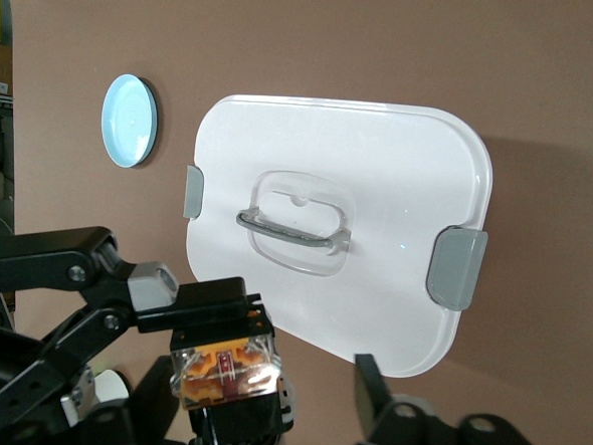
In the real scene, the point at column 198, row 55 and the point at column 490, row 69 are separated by 0.479 meters, point to point.
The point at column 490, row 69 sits 0.417 meters from the camera.
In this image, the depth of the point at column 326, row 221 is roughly 0.370 meters.
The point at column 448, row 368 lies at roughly 0.465 meters from the camera.
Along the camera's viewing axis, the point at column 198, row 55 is 0.679 meters out.
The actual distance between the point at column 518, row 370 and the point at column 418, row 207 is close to 0.247 meters.
